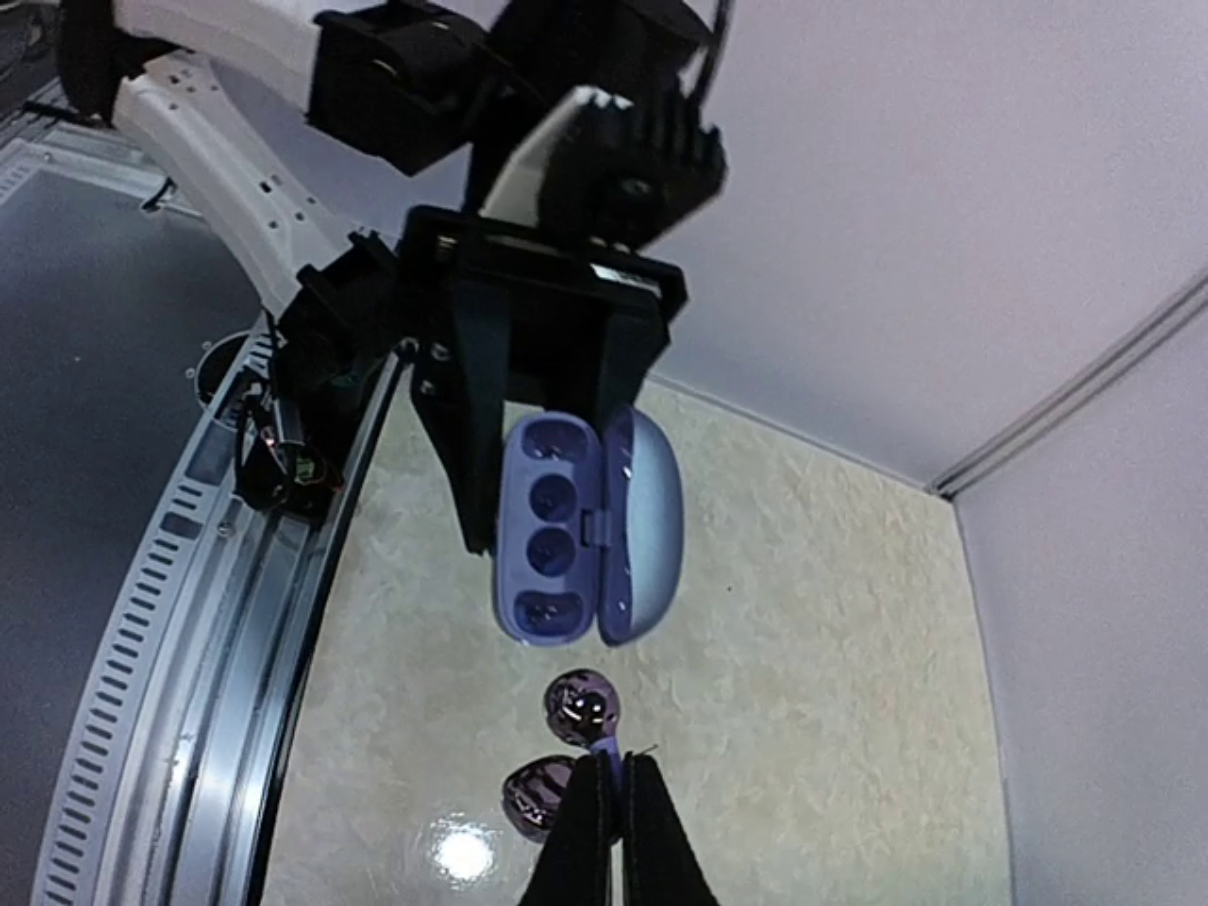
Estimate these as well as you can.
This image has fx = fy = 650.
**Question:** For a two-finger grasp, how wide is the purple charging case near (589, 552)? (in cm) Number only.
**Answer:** 4.7

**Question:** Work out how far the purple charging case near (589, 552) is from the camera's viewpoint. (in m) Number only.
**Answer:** 0.167

